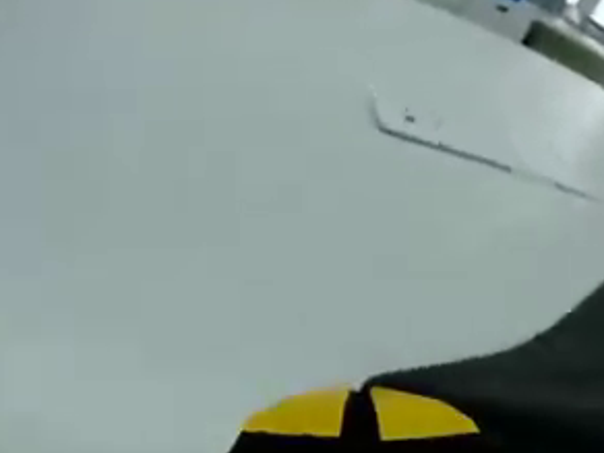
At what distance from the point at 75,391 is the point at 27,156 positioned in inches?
5.25

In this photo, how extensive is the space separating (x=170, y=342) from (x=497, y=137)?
0.35m

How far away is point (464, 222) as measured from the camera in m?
0.27

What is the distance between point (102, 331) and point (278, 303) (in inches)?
2.94

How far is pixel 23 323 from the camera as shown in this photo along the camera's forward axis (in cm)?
14.1

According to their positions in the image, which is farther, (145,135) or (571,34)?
(571,34)

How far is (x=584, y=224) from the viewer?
1.044 ft

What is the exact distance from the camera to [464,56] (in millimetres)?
565

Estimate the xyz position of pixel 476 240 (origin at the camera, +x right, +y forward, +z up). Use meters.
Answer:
(0.108, 0.257, -0.010)

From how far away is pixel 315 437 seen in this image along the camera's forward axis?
0.09 meters

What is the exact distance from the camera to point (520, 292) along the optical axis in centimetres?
23.3

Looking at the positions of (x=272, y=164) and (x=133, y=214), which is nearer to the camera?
(x=133, y=214)

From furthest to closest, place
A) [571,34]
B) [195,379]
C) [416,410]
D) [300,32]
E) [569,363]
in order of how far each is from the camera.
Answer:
1. [571,34]
2. [300,32]
3. [569,363]
4. [195,379]
5. [416,410]

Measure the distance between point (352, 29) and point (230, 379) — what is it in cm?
44.9

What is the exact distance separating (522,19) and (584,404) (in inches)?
94.16

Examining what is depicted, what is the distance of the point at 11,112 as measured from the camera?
219 mm

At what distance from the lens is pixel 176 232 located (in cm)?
19.7

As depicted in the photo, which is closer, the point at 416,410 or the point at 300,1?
the point at 416,410

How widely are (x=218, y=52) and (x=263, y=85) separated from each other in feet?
0.20

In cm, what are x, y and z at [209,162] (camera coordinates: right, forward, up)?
(-5.1, 23.8, 3.5)

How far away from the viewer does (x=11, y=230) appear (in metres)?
0.17

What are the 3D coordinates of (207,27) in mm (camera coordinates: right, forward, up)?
(-92, 373, 182)

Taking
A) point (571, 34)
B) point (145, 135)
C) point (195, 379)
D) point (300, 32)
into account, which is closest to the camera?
point (195, 379)
